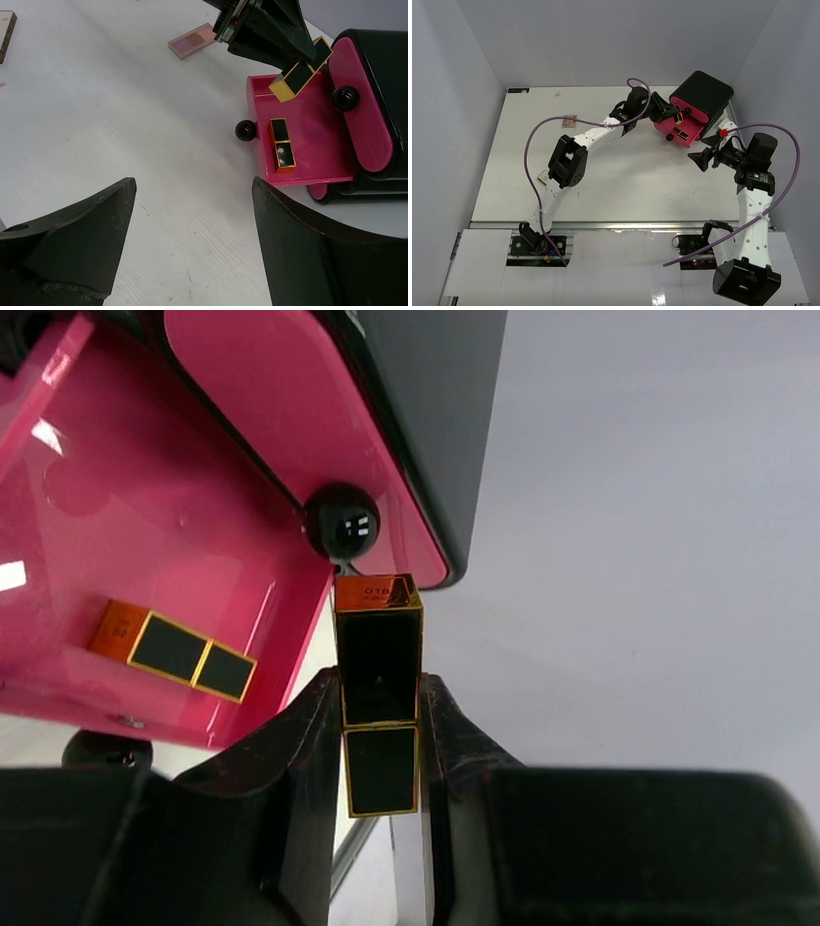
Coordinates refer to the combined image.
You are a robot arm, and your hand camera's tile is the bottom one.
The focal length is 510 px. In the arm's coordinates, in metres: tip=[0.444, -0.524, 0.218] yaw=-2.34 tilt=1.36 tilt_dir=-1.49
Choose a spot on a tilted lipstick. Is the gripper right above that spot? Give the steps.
Tilted lipstick: pixel (378, 644)
Spot straight below the gripper: (72, 660)
Gap right in the picture ≈ -0.018 m (as if seen from straight overhead; perspective puts the point's pixel right of the landing spot)
Gap up in the picture ≈ 0.013 m
Picture right, in the arm's axes = (cos(yaw), sin(yaw)) = (cos(-2.34), sin(-2.34)) = (-0.696, -0.718)
Picture up, in the arm's axes = (-sin(yaw), cos(yaw)) = (0.718, -0.696)
Move = gap right × picture right + gap up × picture up = -0.018 × (-0.696, -0.718) + 0.013 × (0.718, -0.696) = (0.022, 0.004) m
Target = tip + move = (0.444, -0.524) + (0.022, 0.004) = (0.466, -0.520) m
Length of the move = √(0.022² + 0.004²) = 0.022 m
Lined up (within 0.02 m)? 0.022 ≥ 0.02, so no
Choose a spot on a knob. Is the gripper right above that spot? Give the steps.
Knob: pixel (341, 522)
Spot straight below the gripper: (72, 660)
Gap right in the picture ≈ 0.033 m
Gap up in the picture ≈ 0.052 m
Picture right, in the arm's axes = (cos(yaw), sin(yaw)) = (cos(-2.34), sin(-2.34)) = (-0.696, -0.718)
Picture up, in the arm's axes = (-sin(yaw), cos(yaw)) = (0.718, -0.696)
Move = gap right × picture right + gap up × picture up = 0.033 × (-0.696, -0.718) + 0.052 × (0.718, -0.696) = (0.014, -0.060) m
Target = tip + move = (0.444, -0.524) + (0.014, -0.060) = (0.458, -0.584) m
Length of the move = √(0.014² + (-0.060)²) = 0.062 m
Lined up (within 0.02 m)? 0.062 ≥ 0.02, so no
